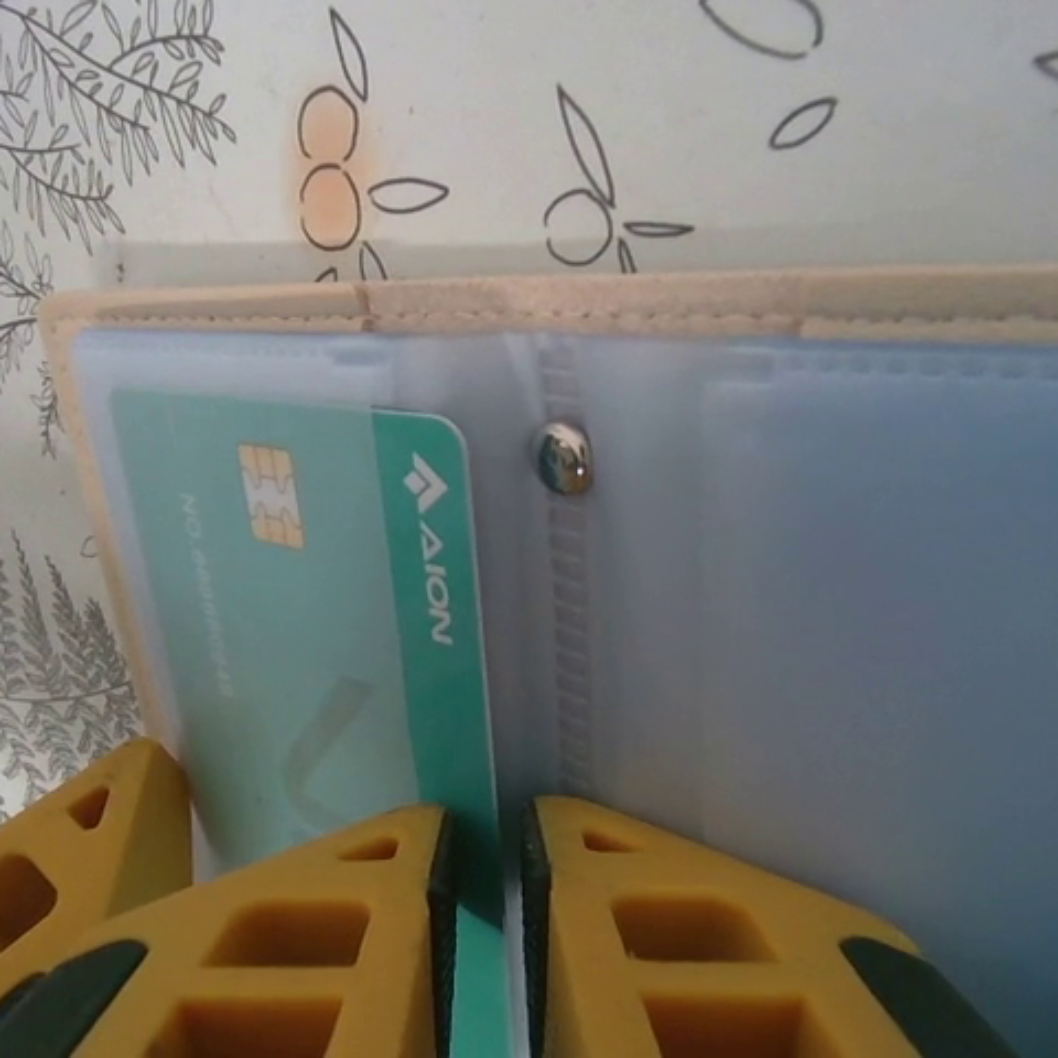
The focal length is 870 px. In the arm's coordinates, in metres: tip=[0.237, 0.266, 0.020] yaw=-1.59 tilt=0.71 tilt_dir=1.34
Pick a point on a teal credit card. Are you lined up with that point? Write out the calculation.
Teal credit card: at (307, 664)
Where the gripper would land if lowered straight down: (490, 843)
Gap right in the image: about -0.023 m
Gap up in the image: about 0.016 m
Image right, in the arm's axes = (cos(yaw), sin(yaw)) = (cos(-1.59), sin(-1.59)) = (-0.019, -1.000)
Image up, in the arm's axes = (-sin(yaw), cos(yaw)) = (1.000, -0.019)
Move = gap right * image right + gap up * image up = -0.023 * (-0.019, -1.000) + 0.016 * (1.000, -0.019) = (0.016, 0.023) m
New position = tip + move = (0.237, 0.266) + (0.016, 0.023) = (0.253, 0.289) m
Distance to move = sqrt(0.016^2 + 0.023^2) = 0.028 m
Lined up (within 0.02 m)? 0.028 >= 0.02, so no
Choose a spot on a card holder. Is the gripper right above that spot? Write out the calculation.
Card holder: at (880, 664)
Where the gripper would land if lowered straight down: (490, 843)
Gap right in the image: about 0.034 m
Gap up in the image: about 0.030 m
Image right, in the arm's axes = (cos(yaw), sin(yaw)) = (cos(-1.59), sin(-1.59)) = (-0.019, -1.000)
Image up, in the arm's axes = (-sin(yaw), cos(yaw)) = (1.000, -0.019)
Move = gap right * image right + gap up * image up = 0.034 * (-0.019, -1.000) + 0.030 * (1.000, -0.019) = (0.029, -0.035) m
New position = tip + move = (0.237, 0.266) + (0.029, -0.035) = (0.266, 0.231) m
Distance to move = sqrt(0.029^2 + (-0.035)^2) = 0.045 m
Lined up (within 0.02 m)? 0.045 >= 0.02, so no
